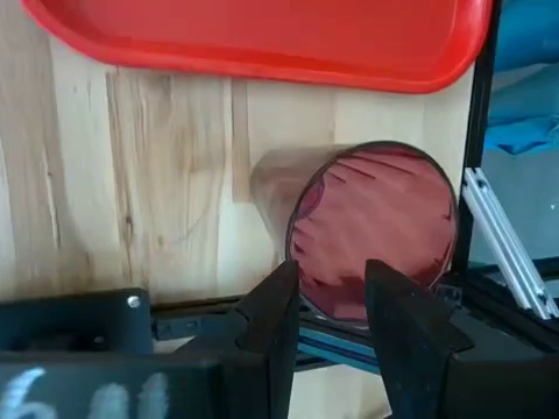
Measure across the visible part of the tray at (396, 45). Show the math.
True span ≈ 31.9 cm
Edges: (72, 46), (480, 46)
Span in pixels = 480 − 72 = 408 px
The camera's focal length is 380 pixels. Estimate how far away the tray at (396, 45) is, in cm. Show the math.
Depth = focal length × true span / span in pixels = 380 × 31.9 / 408 = 29.7 cm
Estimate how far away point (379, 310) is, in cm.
9.2
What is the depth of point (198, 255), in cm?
31.1
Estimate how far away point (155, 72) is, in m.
0.271
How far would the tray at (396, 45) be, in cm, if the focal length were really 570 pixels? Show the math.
Depth = focal length × true span / span in pixels = 570 × 31.9 / 408 = 44.6 cm
